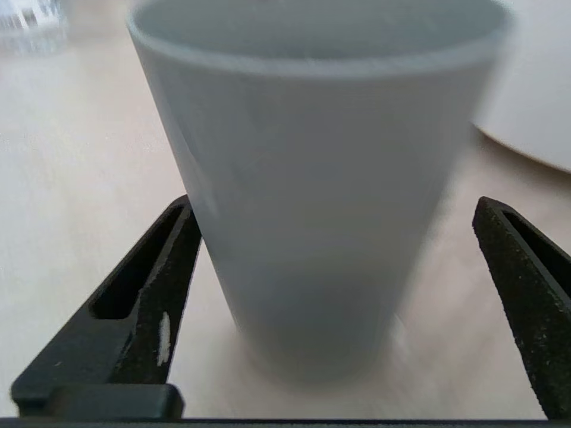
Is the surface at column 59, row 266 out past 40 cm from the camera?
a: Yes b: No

b

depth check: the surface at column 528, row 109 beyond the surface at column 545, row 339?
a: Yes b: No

a

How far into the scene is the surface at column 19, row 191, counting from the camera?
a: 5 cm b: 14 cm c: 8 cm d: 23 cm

d

